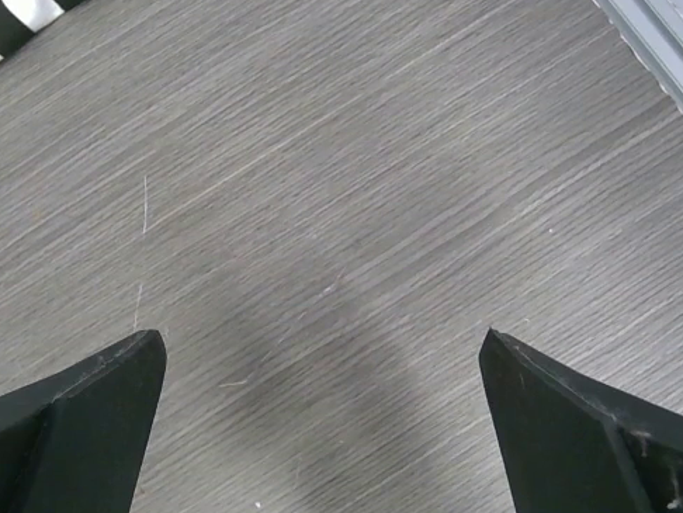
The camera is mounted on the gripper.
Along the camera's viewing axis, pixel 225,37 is 27.7 centimetres out.
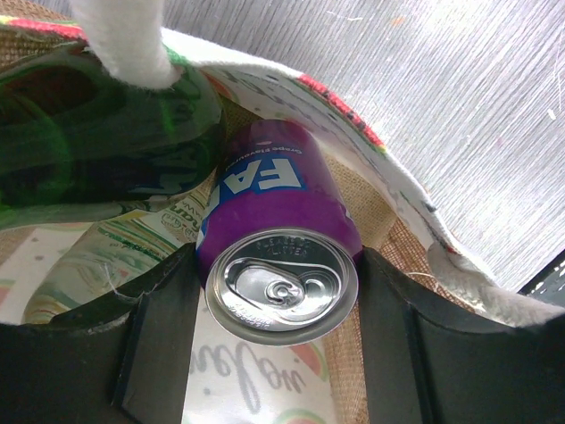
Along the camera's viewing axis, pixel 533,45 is 20.6 centimetres out.
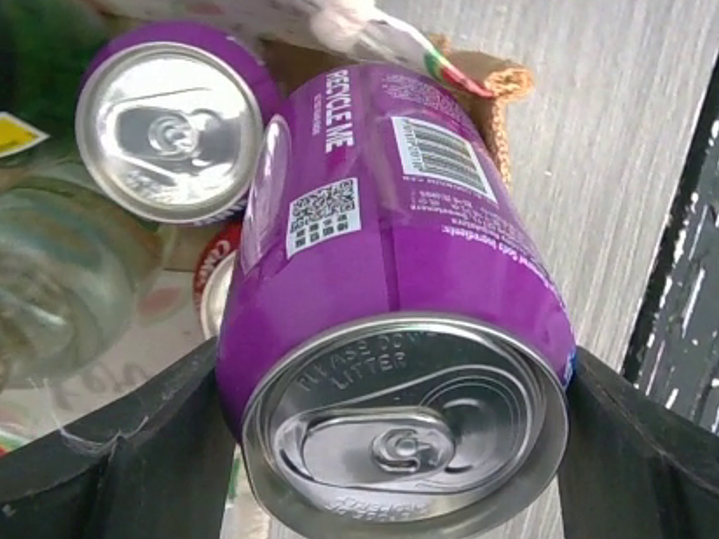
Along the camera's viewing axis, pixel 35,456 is 8.4 centimetres out.
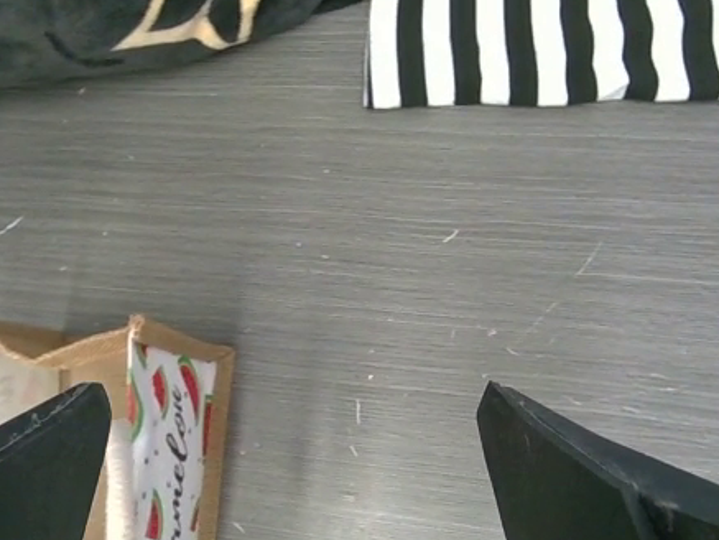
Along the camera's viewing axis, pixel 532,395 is 42.9 centimetres out.
